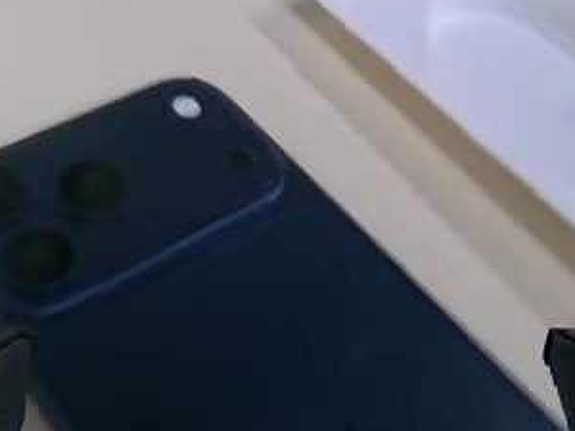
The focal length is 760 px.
What distance separates the surface at x=242, y=249 from the camera?
A. 16 centimeters
B. 7 centimeters
Answer: A. 16 centimeters
What distance separates the surface at x=14, y=169 from the camera?
A. 3 centimeters
B. 15 centimeters
C. 7 centimeters
D. 2 centimeters
Answer: B. 15 centimeters
What distance separates the surface at x=505, y=257 from the camera?
A. 11 centimeters
B. 18 centimeters
C. 7 centimeters
D. 29 centimeters
Answer: B. 18 centimeters
What distance separates the surface at x=225, y=188 from the camera?
A. 10 centimeters
B. 16 centimeters
Answer: B. 16 centimeters
What distance separates the surface at x=292, y=73 from the camera?
A. 39 centimeters
B. 20 centimeters
Answer: B. 20 centimeters
What distance separates the surface at x=432, y=90 from the camera?
A. 11 centimeters
B. 21 centimeters
Answer: B. 21 centimeters
